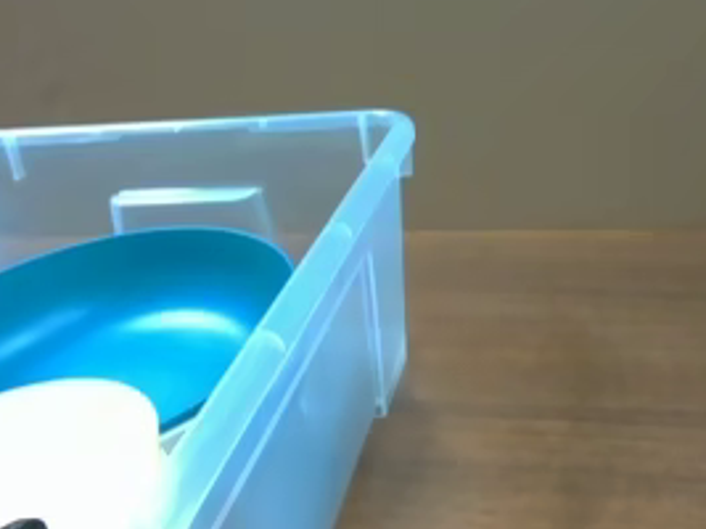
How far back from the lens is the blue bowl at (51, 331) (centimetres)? 48.5
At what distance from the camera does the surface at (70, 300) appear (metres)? 0.494
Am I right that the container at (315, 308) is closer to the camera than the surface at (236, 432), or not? No.
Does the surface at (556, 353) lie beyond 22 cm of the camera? Yes.
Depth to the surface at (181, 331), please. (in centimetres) 47.8
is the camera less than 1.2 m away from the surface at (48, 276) Yes.
